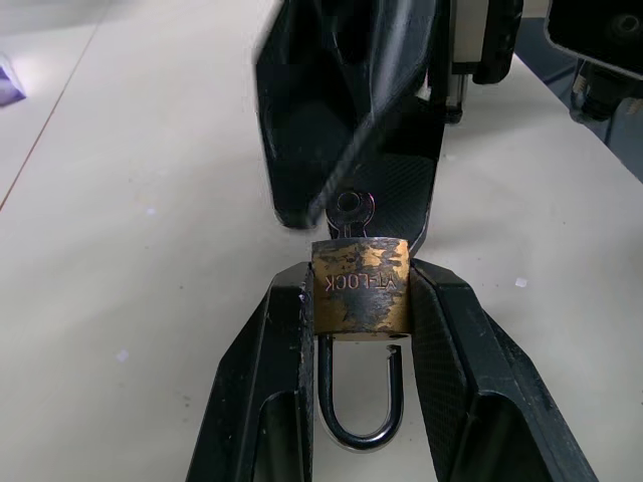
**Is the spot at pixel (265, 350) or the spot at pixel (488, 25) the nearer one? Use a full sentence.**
Comparing the spot at pixel (265, 350) with the spot at pixel (488, 25), the nearer to the camera is the spot at pixel (265, 350).

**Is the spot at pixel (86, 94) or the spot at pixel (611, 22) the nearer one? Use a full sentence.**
Comparing the spot at pixel (86, 94) with the spot at pixel (611, 22), the nearer to the camera is the spot at pixel (611, 22).

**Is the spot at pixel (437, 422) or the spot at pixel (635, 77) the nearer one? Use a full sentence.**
Comparing the spot at pixel (437, 422) with the spot at pixel (635, 77), the nearer to the camera is the spot at pixel (437, 422).

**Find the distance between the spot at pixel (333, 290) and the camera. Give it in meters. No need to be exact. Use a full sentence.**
The spot at pixel (333, 290) is at a depth of 0.09 m.

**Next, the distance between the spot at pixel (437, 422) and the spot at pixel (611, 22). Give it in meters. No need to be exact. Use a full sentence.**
A string stretched from the spot at pixel (437, 422) to the spot at pixel (611, 22) would measure 0.12 m.

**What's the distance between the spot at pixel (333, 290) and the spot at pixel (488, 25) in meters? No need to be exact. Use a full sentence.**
The distance of the spot at pixel (333, 290) from the spot at pixel (488, 25) is about 0.08 m.

